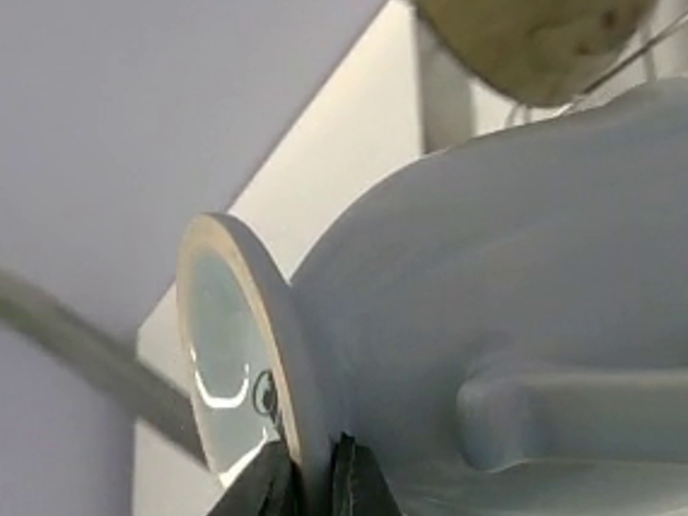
> which is deeper the white mug at column 573, row 319 or the spot at pixel column 131, row 437
spot at pixel column 131, row 437
> Where along the depth axis is the spot at pixel column 44, row 102, counting from the camera? Report lengths in meters. Number only.
0.715
> Give an estimate of the distance between the spot at pixel column 39, row 420 and the white mug at column 573, row 319. Report lengths in meters. Number only.
0.886
> distance camera the spot at pixel column 39, row 420
Report lengths in meters. Number only.
0.951
> From the camera, how far is the spot at pixel column 302, row 126? Report lengths in meters. Number only.
0.743
> Distance between the spot at pixel column 331, row 324 and the spot at pixel column 360, row 454 please
Report lengths in meters. Number only.
0.024
> which one closer to camera, the spot at pixel column 44, row 119 or the spot at pixel column 331, row 324?
spot at pixel column 331, row 324
> Can you measure the spot at pixel column 302, row 126 to the spot at pixel column 44, row 102? Report lengths in meters. Number only.
0.192
